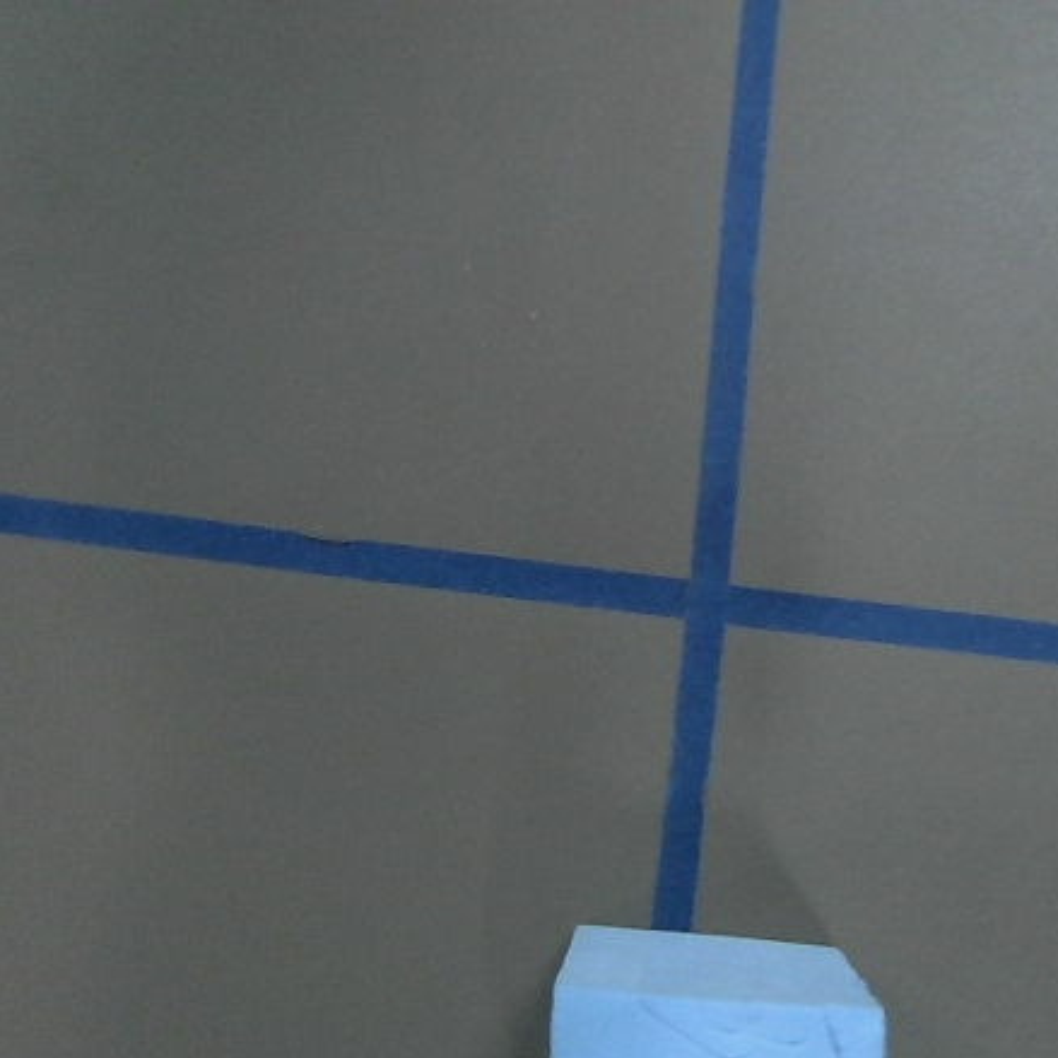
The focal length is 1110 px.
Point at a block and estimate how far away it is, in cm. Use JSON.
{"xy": [697, 1047], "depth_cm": 19.7}
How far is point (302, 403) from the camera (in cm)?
27.5
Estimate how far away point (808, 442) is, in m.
0.274
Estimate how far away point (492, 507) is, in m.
0.272
